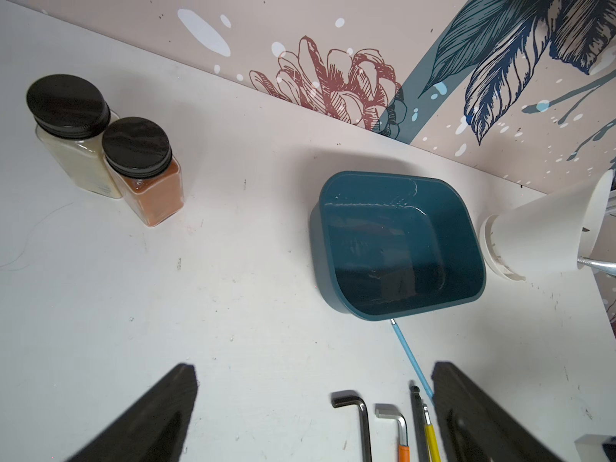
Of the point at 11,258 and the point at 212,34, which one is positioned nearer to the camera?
the point at 11,258

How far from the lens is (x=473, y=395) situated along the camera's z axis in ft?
0.242

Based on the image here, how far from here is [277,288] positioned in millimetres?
307

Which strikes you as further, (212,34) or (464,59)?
(464,59)

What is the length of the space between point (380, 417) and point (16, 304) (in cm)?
36.8

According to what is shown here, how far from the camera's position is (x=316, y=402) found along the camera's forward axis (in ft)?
0.936

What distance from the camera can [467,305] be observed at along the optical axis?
41.2 centimetres

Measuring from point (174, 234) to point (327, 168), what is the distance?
22.3cm

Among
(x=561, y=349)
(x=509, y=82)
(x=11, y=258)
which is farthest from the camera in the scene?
(x=561, y=349)

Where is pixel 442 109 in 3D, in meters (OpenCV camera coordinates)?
(0.230, -0.194, 0.431)

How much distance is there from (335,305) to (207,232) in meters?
0.164

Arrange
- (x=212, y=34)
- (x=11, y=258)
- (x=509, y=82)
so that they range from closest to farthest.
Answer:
(x=11, y=258) < (x=212, y=34) < (x=509, y=82)

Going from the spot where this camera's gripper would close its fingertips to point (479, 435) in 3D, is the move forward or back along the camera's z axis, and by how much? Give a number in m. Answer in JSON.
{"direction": "back", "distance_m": 0.026}

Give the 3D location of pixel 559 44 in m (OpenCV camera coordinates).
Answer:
(0.345, -0.239, 0.339)

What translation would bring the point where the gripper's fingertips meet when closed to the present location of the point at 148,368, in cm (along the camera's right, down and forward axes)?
(-14.7, 6.8, 14.5)

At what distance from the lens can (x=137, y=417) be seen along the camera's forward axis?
7.0cm

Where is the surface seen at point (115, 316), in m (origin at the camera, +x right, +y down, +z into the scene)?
(-0.175, 0.073, 0.244)

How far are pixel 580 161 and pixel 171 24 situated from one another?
32.28 inches

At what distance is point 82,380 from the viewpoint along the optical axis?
22.3cm

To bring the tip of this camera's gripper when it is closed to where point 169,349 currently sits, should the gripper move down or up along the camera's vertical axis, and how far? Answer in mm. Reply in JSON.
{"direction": "down", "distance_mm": 56}

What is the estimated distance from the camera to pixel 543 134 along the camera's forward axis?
489mm

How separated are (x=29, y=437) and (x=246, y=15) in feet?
1.374

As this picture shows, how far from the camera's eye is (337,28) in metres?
0.322

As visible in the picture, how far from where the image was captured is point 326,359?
0.303 meters

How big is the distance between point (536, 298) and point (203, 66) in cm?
68.3

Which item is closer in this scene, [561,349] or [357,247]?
[357,247]

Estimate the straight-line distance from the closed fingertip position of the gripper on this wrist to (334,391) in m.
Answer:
0.235
